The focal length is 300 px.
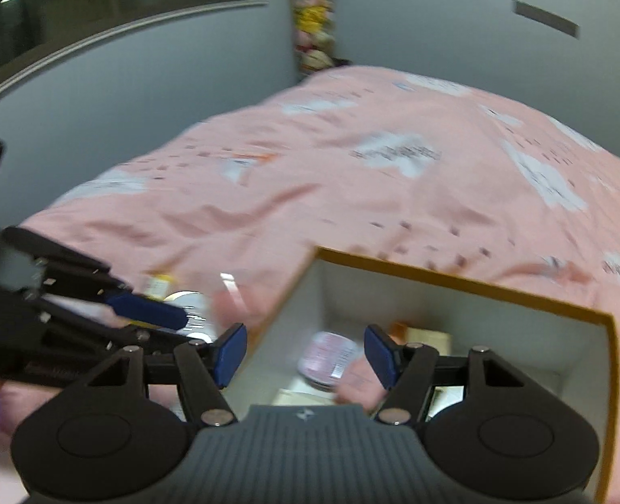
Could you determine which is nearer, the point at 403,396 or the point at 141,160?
the point at 403,396

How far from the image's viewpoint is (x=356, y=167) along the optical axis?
53.3 centimetres

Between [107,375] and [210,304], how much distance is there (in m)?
0.27

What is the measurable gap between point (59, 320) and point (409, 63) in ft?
6.80

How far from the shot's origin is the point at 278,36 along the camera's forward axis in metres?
1.61

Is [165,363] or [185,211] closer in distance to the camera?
[165,363]

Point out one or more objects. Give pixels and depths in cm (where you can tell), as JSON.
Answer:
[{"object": "pink pump bottle", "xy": [357, 384], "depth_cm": 25.0}, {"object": "pink-labelled tin", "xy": [329, 354], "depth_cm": 30.1}, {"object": "gold block", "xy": [426, 339]}]

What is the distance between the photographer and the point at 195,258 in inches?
14.31

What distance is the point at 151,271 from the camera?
339mm

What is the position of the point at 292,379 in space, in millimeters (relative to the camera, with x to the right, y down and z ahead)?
(-18, 132, 293)

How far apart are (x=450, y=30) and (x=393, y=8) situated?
0.38 m

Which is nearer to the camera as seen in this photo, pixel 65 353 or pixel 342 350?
pixel 65 353

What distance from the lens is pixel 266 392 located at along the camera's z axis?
0.25 m

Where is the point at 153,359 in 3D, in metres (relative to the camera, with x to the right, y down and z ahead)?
(-0.051, 0.035, 0.085)

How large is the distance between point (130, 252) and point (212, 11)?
5.028 ft

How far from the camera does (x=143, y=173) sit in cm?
49.0

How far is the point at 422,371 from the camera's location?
79 mm

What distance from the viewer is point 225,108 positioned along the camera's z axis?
1.56 meters
